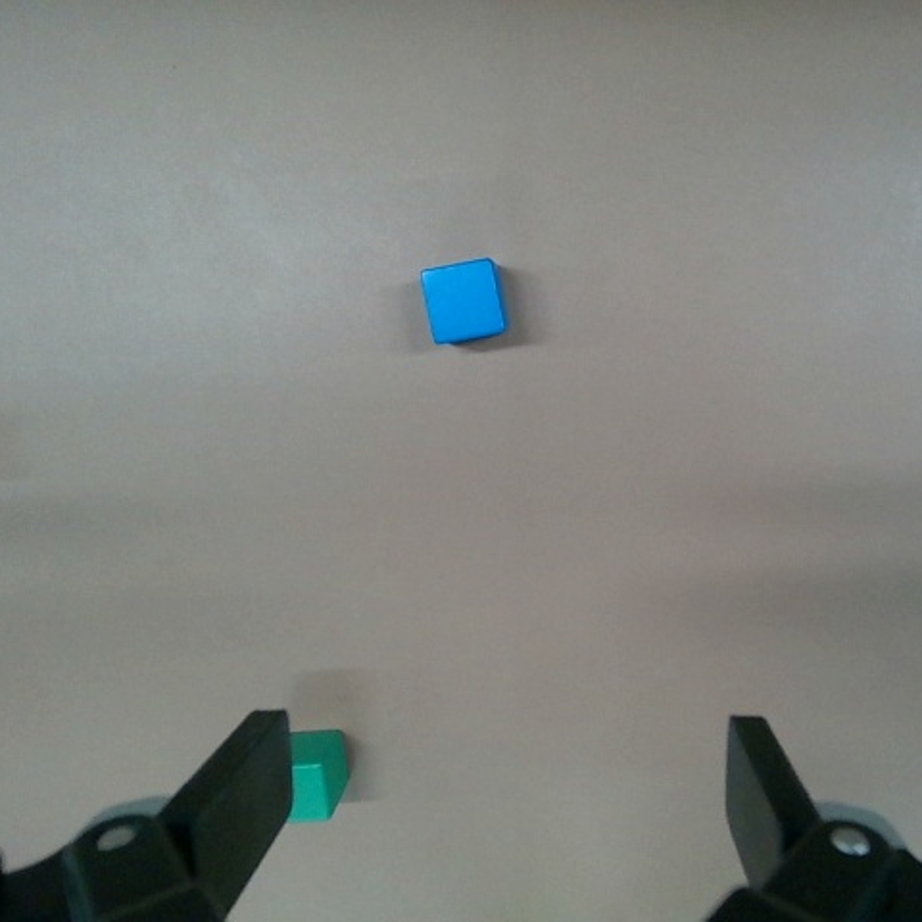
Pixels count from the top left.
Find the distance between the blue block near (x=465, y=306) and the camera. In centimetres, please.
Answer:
It's roughly 50 centimetres from the lens.
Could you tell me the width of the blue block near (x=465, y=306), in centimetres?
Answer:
Around 5 centimetres, I'd say.
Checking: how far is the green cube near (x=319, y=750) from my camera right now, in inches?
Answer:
23 inches, roughly.
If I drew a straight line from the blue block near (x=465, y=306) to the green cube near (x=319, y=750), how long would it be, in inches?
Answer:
Around 14 inches, point to point.
